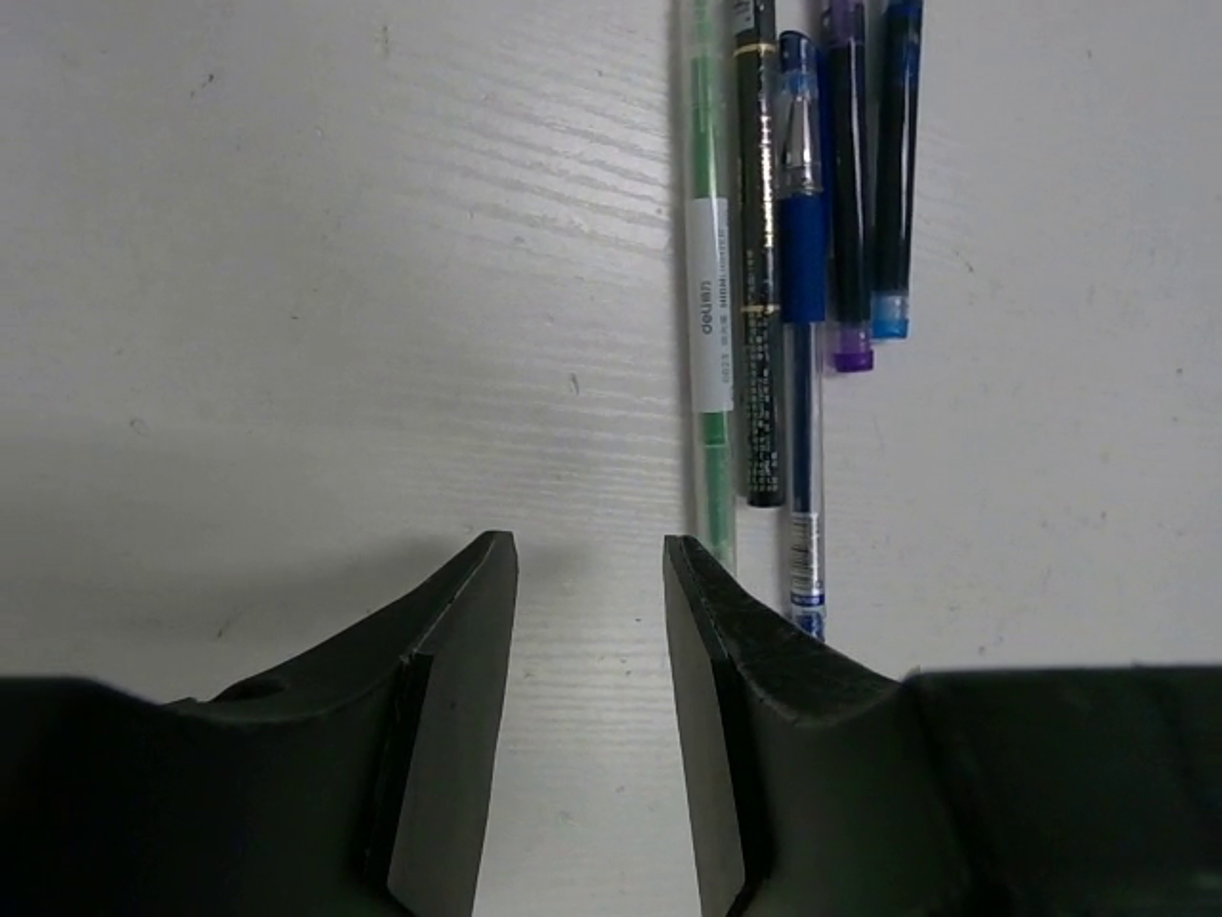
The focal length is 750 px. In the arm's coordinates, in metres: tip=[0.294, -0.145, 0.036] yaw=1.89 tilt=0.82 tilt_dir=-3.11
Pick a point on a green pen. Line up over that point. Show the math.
Green pen: pixel (707, 142)
Spot straight below the gripper: (557, 526)
Gap right in the picture: about 0.034 m
Gap up in the picture: about 0.087 m
Picture right, in the arm's axes = (cos(yaw), sin(yaw)) = (cos(1.89), sin(1.89)) = (-0.314, 0.949)
Picture up, in the arm's axes = (-sin(yaw), cos(yaw)) = (-0.949, -0.314)
Move = gap right * picture right + gap up * picture up = 0.034 * (-0.314, 0.949) + 0.087 * (-0.949, -0.314) = (-0.093, 0.005) m
Goal = tip + move = (0.294, -0.145) + (-0.093, 0.005) = (0.201, -0.140) m
Distance to move = sqrt((-0.093)^2 + 0.005^2) = 0.093 m
Lined up to begin with (within 0.02 m)? 0.093 >= 0.02, so no
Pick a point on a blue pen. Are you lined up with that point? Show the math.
Blue pen: pixel (804, 209)
Spot straight below the gripper: (557, 526)
Gap right in the picture: about 0.057 m
Gap up in the picture: about 0.073 m
Picture right, in the arm's axes = (cos(yaw), sin(yaw)) = (cos(1.89), sin(1.89)) = (-0.314, 0.949)
Picture up, in the arm's axes = (-sin(yaw), cos(yaw)) = (-0.949, -0.314)
Move = gap right * picture right + gap up * picture up = 0.057 * (-0.314, 0.949) + 0.073 * (-0.949, -0.314) = (-0.087, 0.031) m
Goal = tip + move = (0.294, -0.145) + (-0.087, 0.031) = (0.207, -0.114) m
Distance to move = sqrt((-0.087)^2 + 0.031^2) = 0.092 m
Lined up (within 0.02 m)? 0.092 >= 0.02, so no
